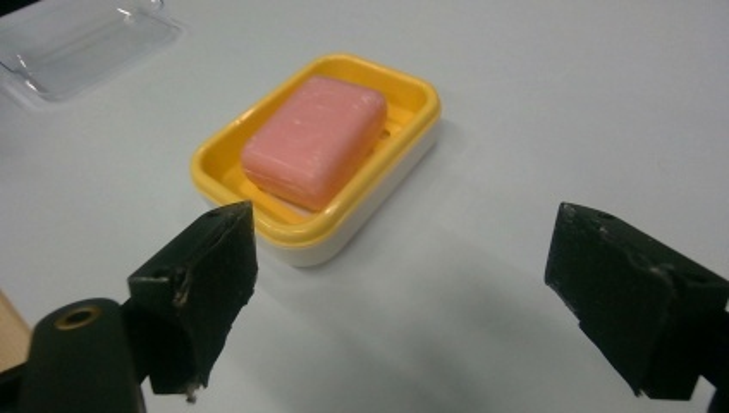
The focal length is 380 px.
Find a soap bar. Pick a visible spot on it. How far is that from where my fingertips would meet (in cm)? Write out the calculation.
Where the fingertips would meet: at (393, 228), depth ≈ 11.2 cm
Soap bar: at (313, 140), depth ≈ 18.7 cm
Forward = object depth - fingertip depth = 18.7 - 11.2 = 7.5 cm
Right of the fingertips ≈ -3.4 cm
Down from the fingertips ≈ -3.9 cm
Distance = √(forward² + right² + down²) = √(7.5² + (-3.4)² + (-3.9)²) = 9.1 cm
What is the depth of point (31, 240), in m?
0.22
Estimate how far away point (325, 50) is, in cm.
31.4
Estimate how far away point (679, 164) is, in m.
0.21
